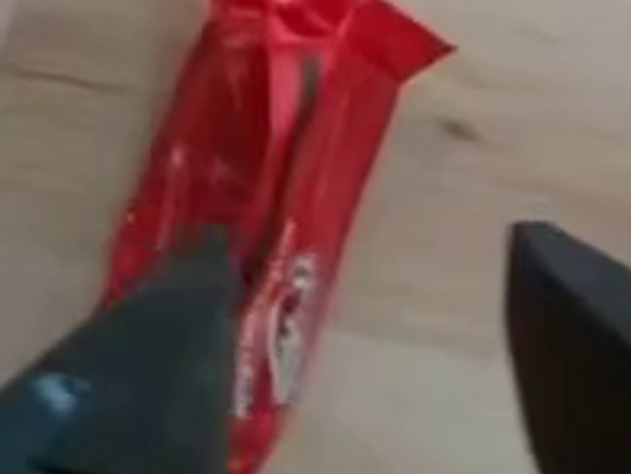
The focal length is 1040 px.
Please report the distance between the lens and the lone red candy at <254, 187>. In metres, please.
roughly 0.137 metres
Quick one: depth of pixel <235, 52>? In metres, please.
roughly 0.139 metres
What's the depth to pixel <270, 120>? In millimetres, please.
roughly 136 millimetres
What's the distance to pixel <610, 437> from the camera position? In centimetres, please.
roughly 8.6 centimetres
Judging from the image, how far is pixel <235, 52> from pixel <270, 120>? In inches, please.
roughly 0.4 inches
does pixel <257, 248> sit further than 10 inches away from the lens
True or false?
false
